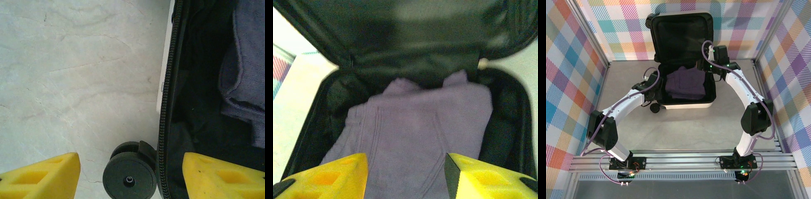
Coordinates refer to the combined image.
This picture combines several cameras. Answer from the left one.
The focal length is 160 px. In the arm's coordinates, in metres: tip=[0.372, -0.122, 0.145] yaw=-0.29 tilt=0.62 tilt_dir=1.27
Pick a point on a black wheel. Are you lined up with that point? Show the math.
Black wheel: at (129, 177)
Going straight down, the gripper lands at: (130, 143)
Gap right in the picture ≈ -0.001 m
Gap up in the picture ≈ -0.032 m
Picture right, in the arm's axes = (cos(yaw), sin(yaw)) = (cos(-0.29), sin(-0.29)) = (0.958, -0.286)
Picture up, in the arm's axes = (-sin(yaw), cos(yaw)) = (0.286, 0.958)
Move = gap right · picture right + gap up · picture up = -0.001 · (0.958, -0.286) + (-0.032) · (0.286, 0.958) = (-0.010, -0.030) m
Target = tip + move = (0.372, -0.122) + (-0.010, -0.030) = (0.362, -0.152) m
Length of the move = √((-0.010)² + (-0.030)²) = 0.032 m
Lined up (within 0.02 m)? 0.032 ≥ 0.02, so no
